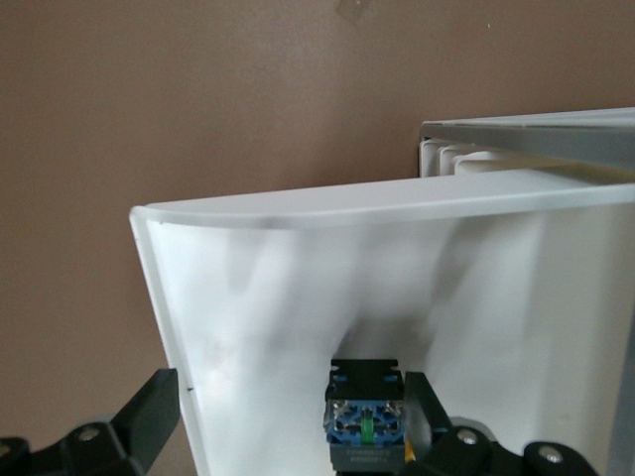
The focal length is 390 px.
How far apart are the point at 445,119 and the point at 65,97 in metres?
0.350

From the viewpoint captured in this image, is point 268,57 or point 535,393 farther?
point 268,57

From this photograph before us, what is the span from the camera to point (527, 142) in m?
0.150

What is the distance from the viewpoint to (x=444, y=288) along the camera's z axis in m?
0.166

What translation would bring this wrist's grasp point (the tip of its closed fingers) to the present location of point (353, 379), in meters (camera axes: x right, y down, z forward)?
(0.026, 0.003, 0.007)

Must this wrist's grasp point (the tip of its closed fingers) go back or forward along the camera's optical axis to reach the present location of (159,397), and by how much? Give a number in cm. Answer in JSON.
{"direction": "back", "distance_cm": 3.2}

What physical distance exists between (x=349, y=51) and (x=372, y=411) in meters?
0.294

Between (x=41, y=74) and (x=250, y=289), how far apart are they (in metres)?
0.329

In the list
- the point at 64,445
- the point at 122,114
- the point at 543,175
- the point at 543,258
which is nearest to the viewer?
the point at 64,445

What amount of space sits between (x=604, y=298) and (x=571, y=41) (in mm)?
278

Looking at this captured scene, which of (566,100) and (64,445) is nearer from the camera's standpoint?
(64,445)

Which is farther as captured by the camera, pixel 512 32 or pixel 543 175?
pixel 512 32

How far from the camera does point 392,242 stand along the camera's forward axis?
0.160 m

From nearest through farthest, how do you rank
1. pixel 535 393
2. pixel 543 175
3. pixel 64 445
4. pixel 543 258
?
pixel 64 445
pixel 543 175
pixel 543 258
pixel 535 393

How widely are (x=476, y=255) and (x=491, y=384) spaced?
7.0 cm

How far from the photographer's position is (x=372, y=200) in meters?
0.113

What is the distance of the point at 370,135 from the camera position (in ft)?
1.167

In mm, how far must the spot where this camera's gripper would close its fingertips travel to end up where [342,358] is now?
30

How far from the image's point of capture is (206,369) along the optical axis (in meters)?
0.189

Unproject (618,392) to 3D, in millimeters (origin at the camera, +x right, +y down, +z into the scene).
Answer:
(126, 65, 161)

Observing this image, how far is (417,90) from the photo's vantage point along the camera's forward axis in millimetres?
343

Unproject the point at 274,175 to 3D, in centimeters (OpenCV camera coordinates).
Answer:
(-4.4, -6.2, 36.9)

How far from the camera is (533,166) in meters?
0.157

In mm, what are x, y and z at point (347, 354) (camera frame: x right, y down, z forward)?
(13, 55, 184)

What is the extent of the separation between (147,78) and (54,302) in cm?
26.3

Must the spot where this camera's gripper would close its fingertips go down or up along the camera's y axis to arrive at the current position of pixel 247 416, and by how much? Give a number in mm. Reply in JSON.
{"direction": "down", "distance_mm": 32}

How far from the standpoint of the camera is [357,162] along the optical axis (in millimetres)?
363
